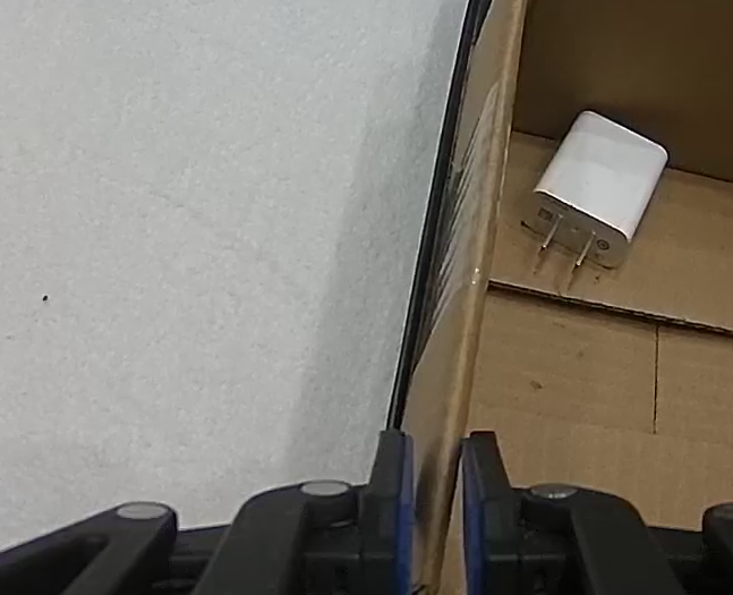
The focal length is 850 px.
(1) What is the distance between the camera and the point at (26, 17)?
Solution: Approximately 33.7 centimetres.
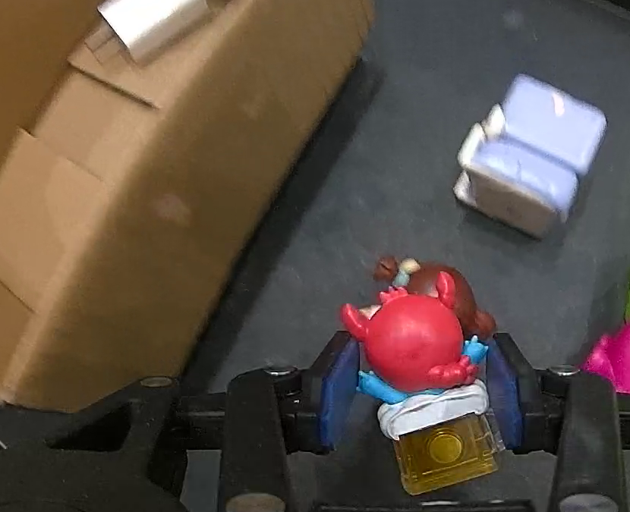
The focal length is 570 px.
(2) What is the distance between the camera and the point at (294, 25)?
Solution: Approximately 17.2 centimetres.
